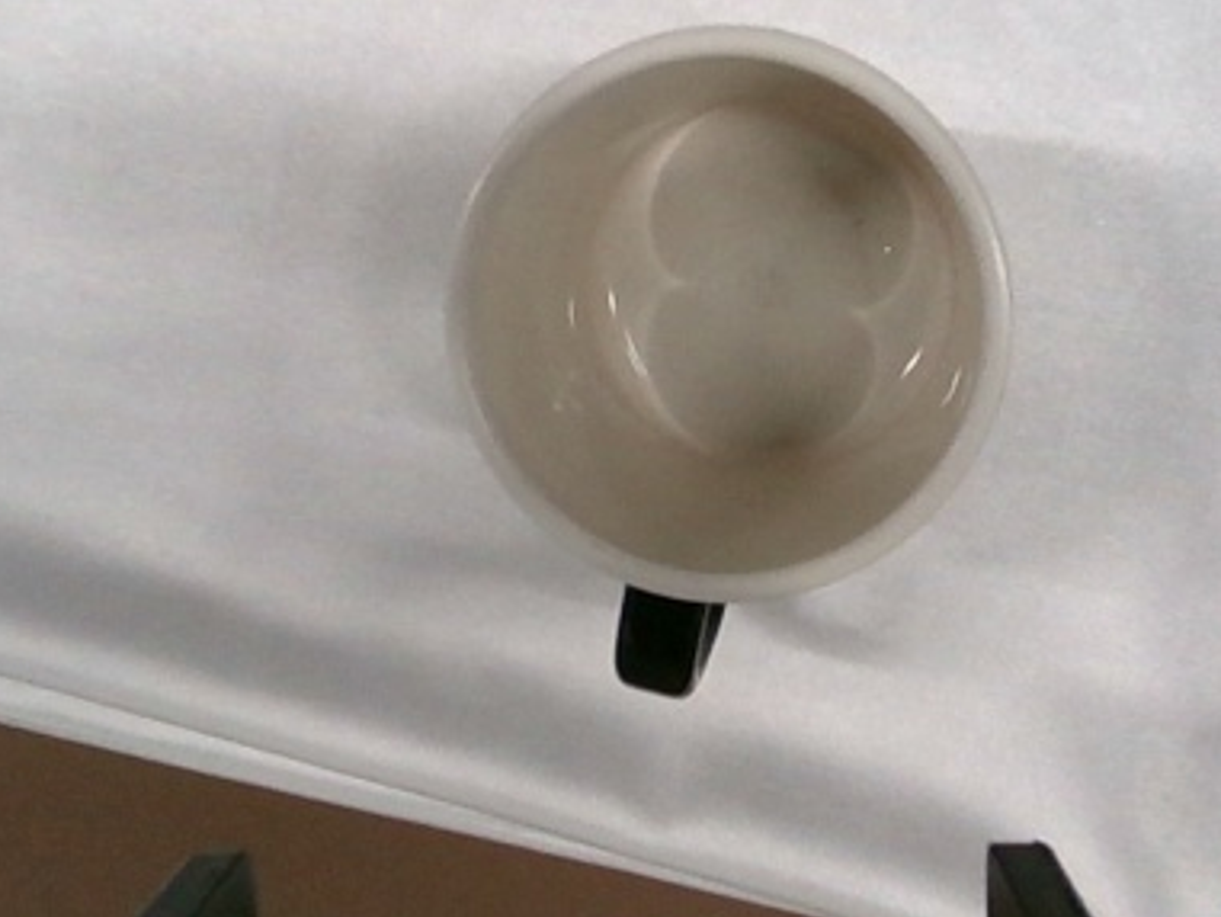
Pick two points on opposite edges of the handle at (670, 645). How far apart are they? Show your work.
Real size ~ 1.9 cm
Edges: (618, 636), (709, 653)
Size in the image = sqrt((709 - 618)**2 + (653 - 636)**2) = 93 px
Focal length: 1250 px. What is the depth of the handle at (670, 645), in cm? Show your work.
Depth = focal length * real size / size in the image = 1250 * 1.9 / 93 = 25.5 cm
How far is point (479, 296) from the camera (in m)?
0.231
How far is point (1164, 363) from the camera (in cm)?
27.4
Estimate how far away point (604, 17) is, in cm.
28.4
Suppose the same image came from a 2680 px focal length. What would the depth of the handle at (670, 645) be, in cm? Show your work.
Depth = focal length * real size / size in the image = 2680 * 1.9 / 93 = 54.8 cm
